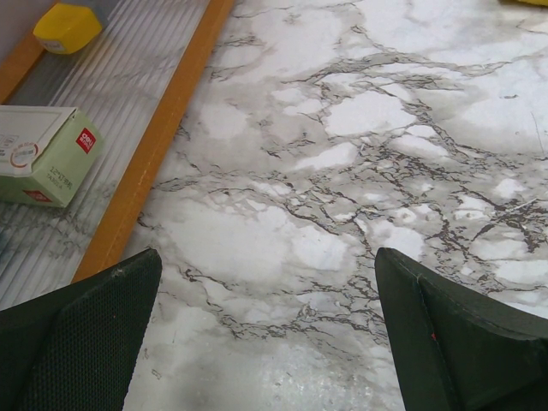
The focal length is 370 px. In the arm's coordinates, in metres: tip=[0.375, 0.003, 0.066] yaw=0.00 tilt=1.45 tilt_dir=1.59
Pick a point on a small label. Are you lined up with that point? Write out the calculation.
Small label: pixel (35, 194)
Going straight down, the gripper lands at: (287, 301)
Gap right in the picture ≈ -0.151 m
Gap up in the picture ≈ 0.066 m
Picture right, in the arm's axes = (cos(yaw), sin(yaw)) = (cos(0.00), sin(0.00)) = (1.000, 0.000)
Picture up, in the arm's axes = (-sin(yaw), cos(yaw)) = (0.000, 1.000)
Move = gap right × picture right + gap up × picture up = -0.151 × (1.000, 0.000) + 0.066 × (0.000, 1.000) = (-0.151, 0.066) m
Goal = tip + move = (0.375, 0.003) + (-0.151, 0.066) = (0.224, 0.069) m
Distance to move = √((-0.151)² + 0.066²) = 0.165 m
Lined up (within 0.02 m)? 0.165 ≥ 0.02, so no
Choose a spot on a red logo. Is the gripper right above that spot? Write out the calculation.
Red logo: pixel (86, 139)
Going straight down, the gripper lands at: (287, 301)
Gap right in the picture ≈ -0.126 m
Gap up in the picture ≈ 0.104 m
Picture right, in the arm's axes = (cos(yaw), sin(yaw)) = (cos(0.00), sin(0.00)) = (1.000, 0.000)
Picture up, in the arm's axes = (-sin(yaw), cos(yaw)) = (0.000, 1.000)
Move = gap right × picture right + gap up × picture up = -0.126 × (1.000, 0.000) + 0.104 × (0.000, 1.000) = (-0.126, 0.104) m
Goal = tip + move = (0.375, 0.003) + (-0.126, 0.104) = (0.249, 0.107) m
Distance to move = √((-0.126)² + 0.104²) = 0.163 m
Lined up (within 0.02 m)? 0.163 ≥ 0.02, so no
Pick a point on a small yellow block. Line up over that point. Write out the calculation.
Small yellow block: pixel (68, 26)
Going straight down, the gripper lands at: (287, 301)
Gap right in the picture ≈ -0.183 m
Gap up in the picture ≈ 0.241 m
Picture right, in the arm's axes = (cos(yaw), sin(yaw)) = (cos(0.00), sin(0.00)) = (1.000, 0.000)
Picture up, in the arm's axes = (-sin(yaw), cos(yaw)) = (0.000, 1.000)
Move = gap right × picture right + gap up × picture up = -0.183 × (1.000, 0.000) + 0.241 × (0.000, 1.000) = (-0.183, 0.241) m
Goal = tip + move = (0.375, 0.003) + (-0.183, 0.241) = (0.192, 0.244) m
Distance to move = √((-0.183)² + 0.241²) = 0.303 m
Already lined up (within 0.02 m)? 0.303 ≥ 0.02, so no
